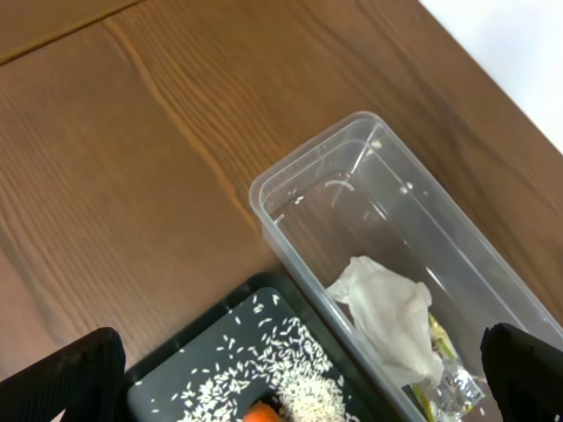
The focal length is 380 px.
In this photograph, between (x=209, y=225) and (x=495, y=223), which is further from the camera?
(x=495, y=223)

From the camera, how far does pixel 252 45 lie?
1.457ft

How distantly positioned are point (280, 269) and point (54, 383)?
0.302 meters

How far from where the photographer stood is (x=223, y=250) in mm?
372

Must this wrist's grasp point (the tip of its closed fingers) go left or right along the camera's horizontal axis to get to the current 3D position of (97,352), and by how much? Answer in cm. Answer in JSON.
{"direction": "left", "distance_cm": 4.6}

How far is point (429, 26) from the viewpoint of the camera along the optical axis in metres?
0.478

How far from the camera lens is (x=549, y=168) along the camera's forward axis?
0.433 m

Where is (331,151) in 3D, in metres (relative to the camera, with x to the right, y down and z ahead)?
(0.044, -0.052, 0.331)

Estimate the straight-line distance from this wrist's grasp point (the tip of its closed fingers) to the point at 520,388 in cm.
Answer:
5.0

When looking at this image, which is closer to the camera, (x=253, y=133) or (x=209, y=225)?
(x=209, y=225)

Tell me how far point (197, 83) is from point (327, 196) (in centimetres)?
18.9

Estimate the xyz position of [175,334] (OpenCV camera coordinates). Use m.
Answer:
(-0.094, 0.110, 0.344)

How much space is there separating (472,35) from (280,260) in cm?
36.3

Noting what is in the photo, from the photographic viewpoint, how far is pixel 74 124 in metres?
0.396

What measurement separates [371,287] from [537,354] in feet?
0.914

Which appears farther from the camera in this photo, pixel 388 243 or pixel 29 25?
pixel 29 25

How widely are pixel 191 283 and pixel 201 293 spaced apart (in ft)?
0.043

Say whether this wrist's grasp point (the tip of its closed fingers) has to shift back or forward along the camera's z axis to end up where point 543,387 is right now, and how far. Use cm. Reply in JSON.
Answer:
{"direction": "back", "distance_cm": 2.5}

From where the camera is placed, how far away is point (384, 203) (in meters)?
0.383

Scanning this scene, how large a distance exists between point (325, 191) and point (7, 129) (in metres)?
0.321

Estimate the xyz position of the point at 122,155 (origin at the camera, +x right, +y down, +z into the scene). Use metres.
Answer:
(-0.159, -0.056, 0.391)

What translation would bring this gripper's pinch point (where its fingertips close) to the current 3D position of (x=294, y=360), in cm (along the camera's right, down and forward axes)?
(0.8, 10.2, 25.0)

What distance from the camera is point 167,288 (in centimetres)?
35.8

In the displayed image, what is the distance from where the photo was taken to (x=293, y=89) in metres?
0.432

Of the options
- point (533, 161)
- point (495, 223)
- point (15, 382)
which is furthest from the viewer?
point (533, 161)

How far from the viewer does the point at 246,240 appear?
0.377 meters

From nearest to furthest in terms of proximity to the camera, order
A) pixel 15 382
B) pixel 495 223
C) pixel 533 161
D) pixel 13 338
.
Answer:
pixel 15 382, pixel 13 338, pixel 495 223, pixel 533 161
